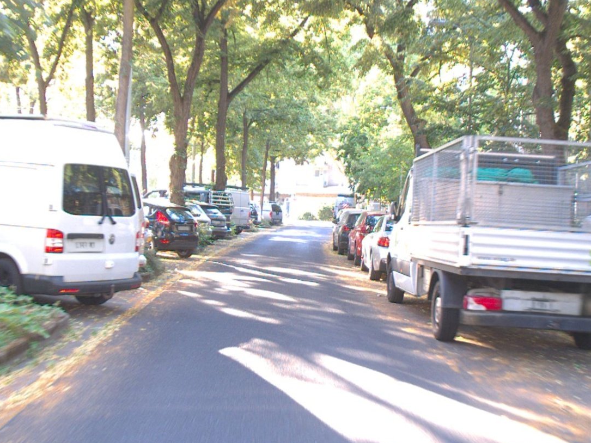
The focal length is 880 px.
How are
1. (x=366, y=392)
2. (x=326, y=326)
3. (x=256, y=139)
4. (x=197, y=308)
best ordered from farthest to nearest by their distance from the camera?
(x=256, y=139) > (x=197, y=308) > (x=326, y=326) > (x=366, y=392)

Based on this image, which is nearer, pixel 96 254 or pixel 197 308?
pixel 96 254

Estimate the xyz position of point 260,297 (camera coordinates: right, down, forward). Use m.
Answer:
(-0.58, 1.20, 14.53)

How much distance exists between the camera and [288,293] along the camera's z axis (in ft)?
50.6

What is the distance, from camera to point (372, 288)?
674 inches

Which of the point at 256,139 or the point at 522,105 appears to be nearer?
the point at 522,105

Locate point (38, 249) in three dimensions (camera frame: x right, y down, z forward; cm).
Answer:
(-320, 34, 1086)

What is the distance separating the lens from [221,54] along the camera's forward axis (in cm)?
3808

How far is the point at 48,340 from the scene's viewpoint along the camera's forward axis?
9026 mm

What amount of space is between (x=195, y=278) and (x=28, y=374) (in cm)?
1014

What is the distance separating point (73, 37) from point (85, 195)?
2231 centimetres

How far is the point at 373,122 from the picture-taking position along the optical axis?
7233 cm

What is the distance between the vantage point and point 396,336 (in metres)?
10.6

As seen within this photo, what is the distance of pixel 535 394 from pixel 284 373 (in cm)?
217

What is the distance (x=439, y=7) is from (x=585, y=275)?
15191mm

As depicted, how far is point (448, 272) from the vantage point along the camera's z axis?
34.0ft

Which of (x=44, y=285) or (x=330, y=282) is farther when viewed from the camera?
(x=330, y=282)

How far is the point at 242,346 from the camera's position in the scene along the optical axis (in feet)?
31.0

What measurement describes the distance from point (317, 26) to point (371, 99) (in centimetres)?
3618

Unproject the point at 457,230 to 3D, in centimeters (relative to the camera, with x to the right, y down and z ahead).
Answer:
(177, 9, 972)

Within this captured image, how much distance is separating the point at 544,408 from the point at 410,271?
5749mm

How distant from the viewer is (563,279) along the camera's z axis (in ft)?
30.8

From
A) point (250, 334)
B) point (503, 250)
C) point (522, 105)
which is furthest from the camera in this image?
point (522, 105)
